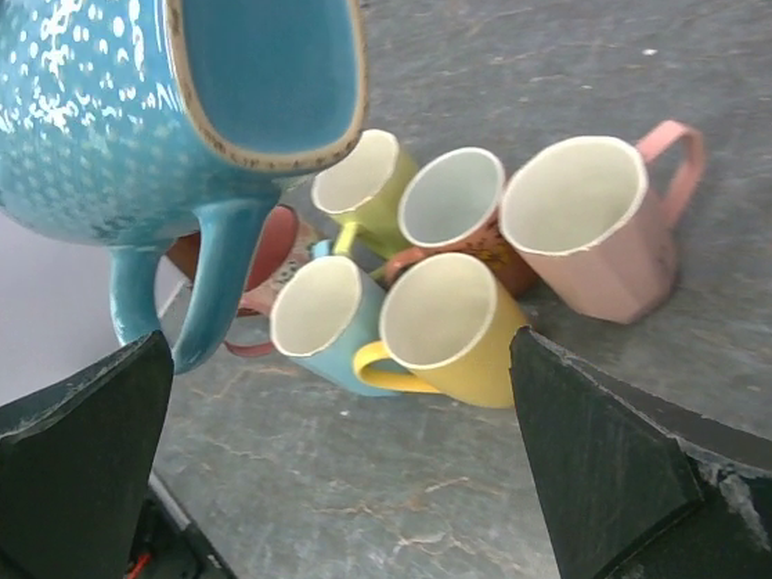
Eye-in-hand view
### If the photo were rotated 180 degrees, which side of the blue mug located at [155, 94] would the tall cream mug located at [587, 219] be on, right or left?
left

### Knock the blue mug located at [155, 94] into the tall cream mug located at [587, 219]: which way does the tall cream mug located at [587, 219] go on camera, left or right?
right

